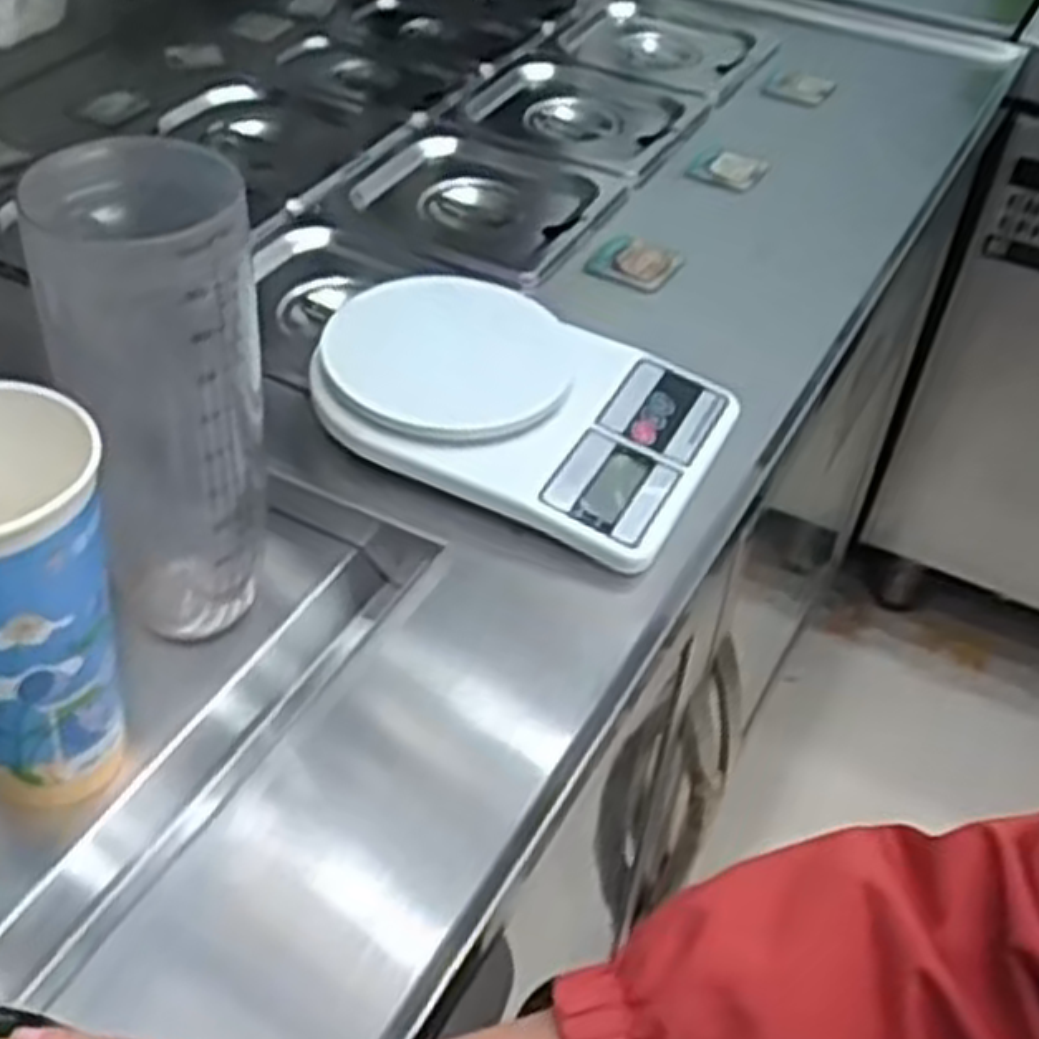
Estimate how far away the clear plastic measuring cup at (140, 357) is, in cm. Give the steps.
Edges: (115, 136), (221, 634)
True size ≈ 22.7 cm
Size in the image = sqrt((221 - 115)^2 + (634 - 136)^2) = 509 px
Focal length ≈ 1260 px
Depth = focal length * true size / size in the image = 1260 * 22.7 / 509 = 56.2 cm
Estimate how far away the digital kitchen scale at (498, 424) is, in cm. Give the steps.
Edges: (324, 325), (692, 496)
True size ≈ 21.9 cm
Size in the image = sqrt((692 - 324)^2 + (496 - 325)^2) = 406 px
Depth = focal length * true size / size in the image = 1260 * 21.9 / 406 = 68.0 cm
